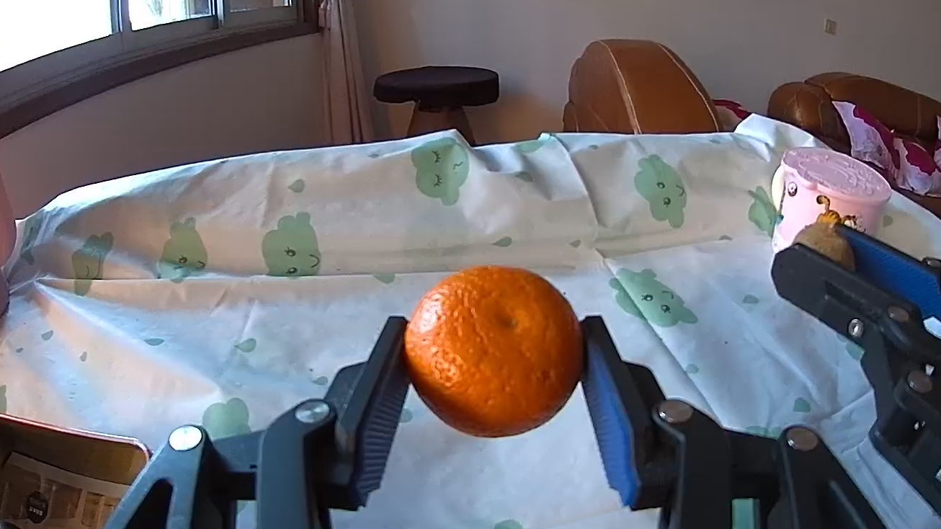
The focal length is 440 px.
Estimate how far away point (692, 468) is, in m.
0.059
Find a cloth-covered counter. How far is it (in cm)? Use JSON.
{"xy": [363, 300], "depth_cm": 26.2}
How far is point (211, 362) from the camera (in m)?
0.198
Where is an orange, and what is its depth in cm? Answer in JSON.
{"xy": [493, 348], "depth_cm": 9.5}
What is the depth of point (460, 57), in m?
2.318
